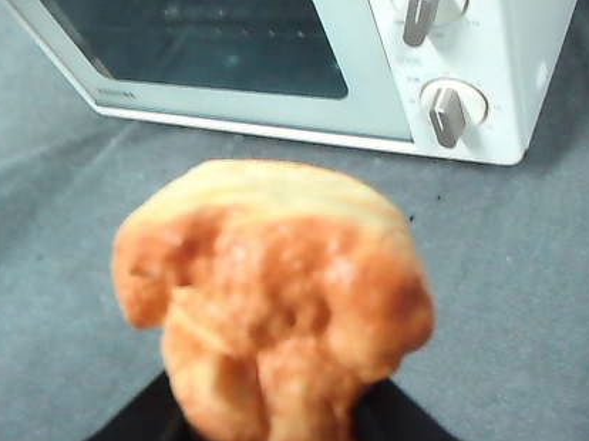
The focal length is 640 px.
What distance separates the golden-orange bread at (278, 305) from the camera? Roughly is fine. 8 centimetres
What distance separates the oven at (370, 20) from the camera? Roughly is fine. 33 centimetres
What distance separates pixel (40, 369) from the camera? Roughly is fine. 45 centimetres
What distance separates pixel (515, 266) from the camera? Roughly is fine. 37 centimetres
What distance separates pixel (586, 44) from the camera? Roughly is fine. 44 centimetres
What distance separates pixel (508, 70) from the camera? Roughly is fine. 32 centimetres
